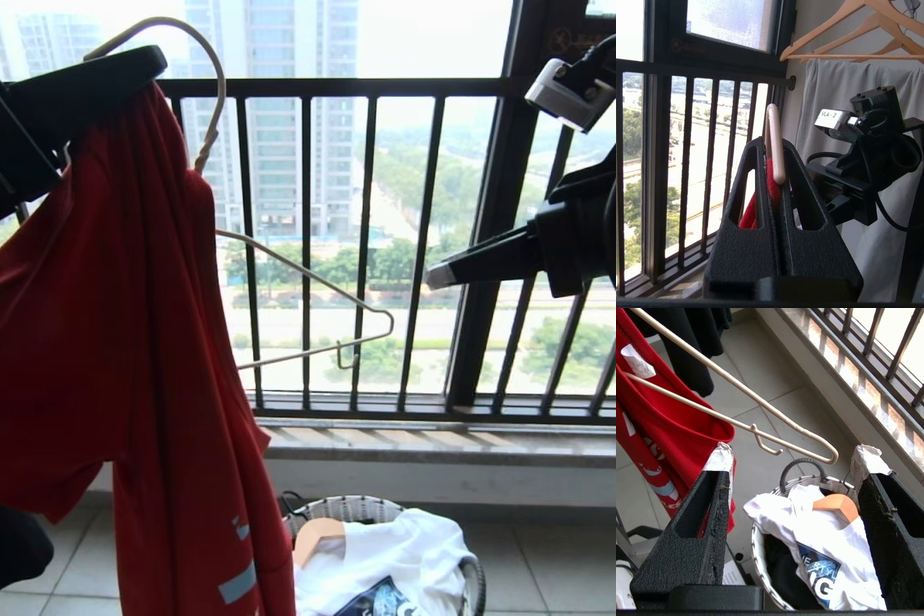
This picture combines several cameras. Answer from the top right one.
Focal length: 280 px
Guess how far pixel (798,28) is from the lens. Reply in plain English.
The distance between the lens and pixel (798,28) is 1397 mm.
Judging from the image, how far is pixel (668,201) from pixel (780,83)? Reply in plain English.
Pixel (668,201) and pixel (780,83) are 763 mm apart.
what depth is pixel (748,104) at
Reply in plain English.
Pixel (748,104) is at a depth of 1270 mm.
